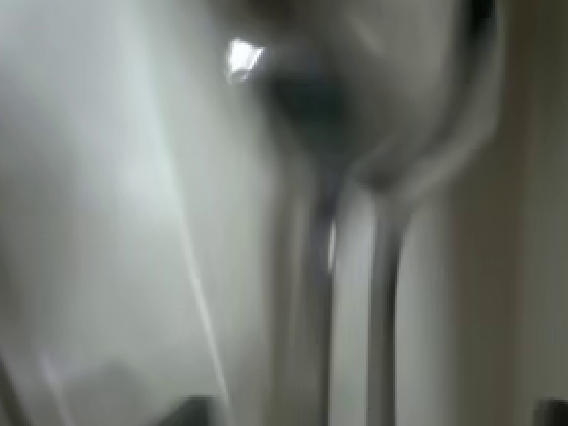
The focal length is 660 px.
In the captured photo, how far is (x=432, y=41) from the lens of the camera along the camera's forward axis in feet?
0.392

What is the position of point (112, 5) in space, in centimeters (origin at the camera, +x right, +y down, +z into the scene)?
(-3.1, -3.8, 12.4)

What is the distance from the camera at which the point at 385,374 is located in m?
0.166

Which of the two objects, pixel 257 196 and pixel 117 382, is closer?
pixel 257 196

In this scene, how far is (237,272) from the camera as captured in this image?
153mm

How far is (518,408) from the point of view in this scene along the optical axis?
169mm

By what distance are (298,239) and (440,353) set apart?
0.048 metres

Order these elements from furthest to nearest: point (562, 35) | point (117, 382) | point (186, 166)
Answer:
1. point (117, 382)
2. point (186, 166)
3. point (562, 35)

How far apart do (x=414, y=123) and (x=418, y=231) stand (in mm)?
28

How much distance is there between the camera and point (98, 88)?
131 millimetres

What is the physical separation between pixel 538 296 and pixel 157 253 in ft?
0.288

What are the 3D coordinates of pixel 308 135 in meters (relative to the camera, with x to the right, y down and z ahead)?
(0.005, -0.015, 0.131)

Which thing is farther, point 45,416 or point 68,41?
point 45,416

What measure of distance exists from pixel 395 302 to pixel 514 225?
0.109 ft

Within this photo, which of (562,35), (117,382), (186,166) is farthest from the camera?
(117,382)

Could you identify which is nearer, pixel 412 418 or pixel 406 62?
pixel 406 62

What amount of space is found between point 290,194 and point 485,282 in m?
0.050

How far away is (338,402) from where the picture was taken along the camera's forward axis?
0.172 metres

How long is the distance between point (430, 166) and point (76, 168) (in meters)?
0.072

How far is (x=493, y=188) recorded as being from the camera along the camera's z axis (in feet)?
0.452

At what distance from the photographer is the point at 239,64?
0.128 m

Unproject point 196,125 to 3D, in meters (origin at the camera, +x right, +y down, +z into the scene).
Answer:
(-0.017, -0.018, 0.136)

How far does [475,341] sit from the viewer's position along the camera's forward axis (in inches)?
6.29
